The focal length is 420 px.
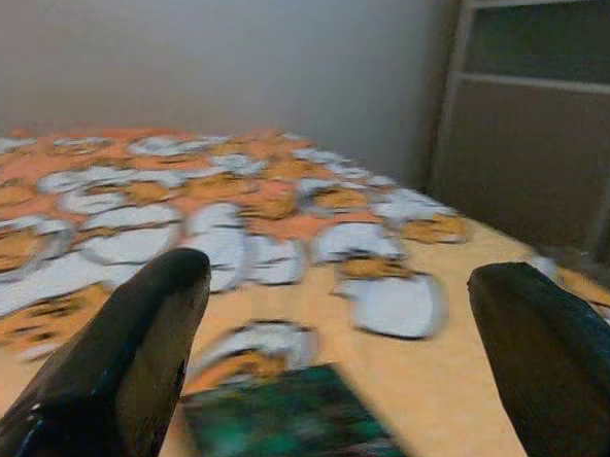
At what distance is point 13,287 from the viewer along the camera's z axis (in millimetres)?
436

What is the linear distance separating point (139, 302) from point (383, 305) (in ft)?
1.259

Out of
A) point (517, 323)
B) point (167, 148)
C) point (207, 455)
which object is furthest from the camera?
point (167, 148)

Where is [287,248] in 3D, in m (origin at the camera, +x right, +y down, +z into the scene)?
(-0.022, 0.026, 0.536)

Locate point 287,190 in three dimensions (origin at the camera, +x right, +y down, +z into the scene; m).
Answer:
(-0.031, -0.067, 0.766)

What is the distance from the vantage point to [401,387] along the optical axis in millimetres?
331

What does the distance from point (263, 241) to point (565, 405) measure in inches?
19.53

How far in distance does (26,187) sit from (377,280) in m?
0.629

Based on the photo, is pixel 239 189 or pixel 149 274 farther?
pixel 239 189

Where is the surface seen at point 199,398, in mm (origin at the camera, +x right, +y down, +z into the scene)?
(-75, 121, 293)

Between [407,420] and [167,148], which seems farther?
[167,148]

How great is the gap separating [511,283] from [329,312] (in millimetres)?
337

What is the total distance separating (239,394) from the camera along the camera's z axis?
0.989ft

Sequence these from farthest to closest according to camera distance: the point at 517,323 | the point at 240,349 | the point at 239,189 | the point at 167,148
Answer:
the point at 167,148 → the point at 239,189 → the point at 240,349 → the point at 517,323

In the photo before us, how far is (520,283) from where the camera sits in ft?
0.275

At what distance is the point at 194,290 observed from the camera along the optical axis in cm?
9.1

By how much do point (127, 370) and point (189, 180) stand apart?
78.1 cm

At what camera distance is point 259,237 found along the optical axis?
1.846 feet

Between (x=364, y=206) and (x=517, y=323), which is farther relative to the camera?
(x=364, y=206)

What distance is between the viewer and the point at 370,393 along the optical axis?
321 millimetres

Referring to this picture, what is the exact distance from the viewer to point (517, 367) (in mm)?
81

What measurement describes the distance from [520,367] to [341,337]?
311 mm

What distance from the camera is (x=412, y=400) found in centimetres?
31.9
